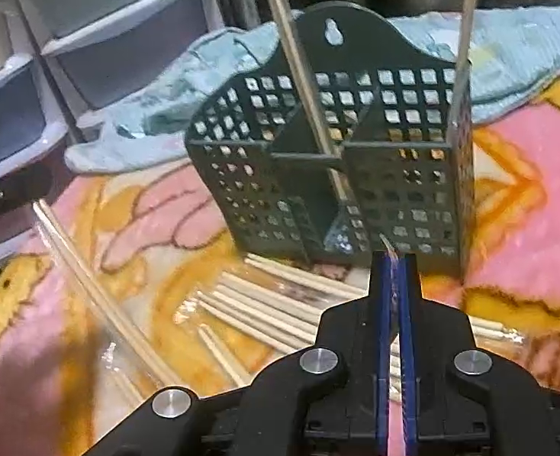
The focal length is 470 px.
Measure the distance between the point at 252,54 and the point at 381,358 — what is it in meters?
0.56

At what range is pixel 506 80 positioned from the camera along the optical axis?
1.314 ft

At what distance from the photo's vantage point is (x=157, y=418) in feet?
0.25

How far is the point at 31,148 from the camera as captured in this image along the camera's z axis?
2.784 feet

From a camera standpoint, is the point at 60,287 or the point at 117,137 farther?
the point at 117,137

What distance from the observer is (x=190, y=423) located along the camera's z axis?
0.07 metres

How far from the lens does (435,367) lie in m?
0.08

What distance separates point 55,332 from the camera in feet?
1.24

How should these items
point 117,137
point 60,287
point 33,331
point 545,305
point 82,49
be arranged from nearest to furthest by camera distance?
point 545,305
point 33,331
point 60,287
point 117,137
point 82,49

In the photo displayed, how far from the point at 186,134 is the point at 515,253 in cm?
23.1

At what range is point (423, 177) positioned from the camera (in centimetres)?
24.0

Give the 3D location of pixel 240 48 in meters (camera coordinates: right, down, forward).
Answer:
(-0.061, -0.239, 0.606)

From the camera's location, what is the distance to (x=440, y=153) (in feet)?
0.74

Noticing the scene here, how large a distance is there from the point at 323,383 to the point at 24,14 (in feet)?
3.01

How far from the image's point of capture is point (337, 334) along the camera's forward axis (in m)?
0.10

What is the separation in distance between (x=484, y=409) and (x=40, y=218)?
271 mm

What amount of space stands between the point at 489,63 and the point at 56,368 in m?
0.49

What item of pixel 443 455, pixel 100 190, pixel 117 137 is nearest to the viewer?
pixel 443 455

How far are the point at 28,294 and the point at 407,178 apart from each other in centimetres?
39.2

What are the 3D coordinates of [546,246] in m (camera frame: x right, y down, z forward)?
(0.172, 0.017, 0.272)

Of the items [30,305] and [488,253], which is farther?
[30,305]

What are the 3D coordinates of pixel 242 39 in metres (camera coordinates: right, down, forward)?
(-0.059, -0.254, 0.608)

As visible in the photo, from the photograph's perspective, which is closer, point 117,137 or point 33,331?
point 33,331
